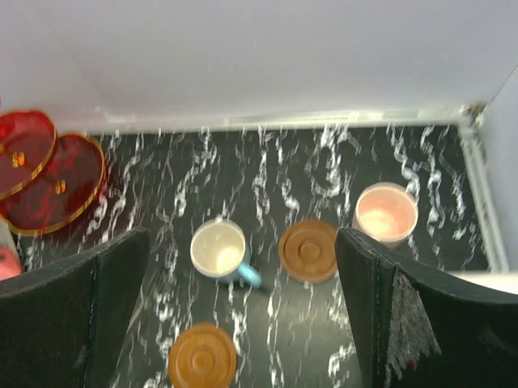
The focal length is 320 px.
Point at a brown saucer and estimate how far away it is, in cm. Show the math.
Location: (306, 246)
Edge pixels: (307, 220), (307, 281)
Span in the image = 281 − 220 = 61 px
Actual span ≈ 10.6 cm
Depth = focal length × actual span ÷ span in the image = 320 × 10.6 ÷ 61 = 55.6 cm
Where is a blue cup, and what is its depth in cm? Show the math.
Location: (220, 250)
Edge pixels: (196, 268), (249, 247)
Span in the image = √((249 − 196)² + (268 − 247)²) = 57 px
Actual span ≈ 8.1 cm
Depth = focal length × actual span ÷ span in the image = 320 × 8.1 ÷ 57 = 45.5 cm
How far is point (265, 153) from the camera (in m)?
0.648
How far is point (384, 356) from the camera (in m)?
0.096
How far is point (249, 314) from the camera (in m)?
0.518
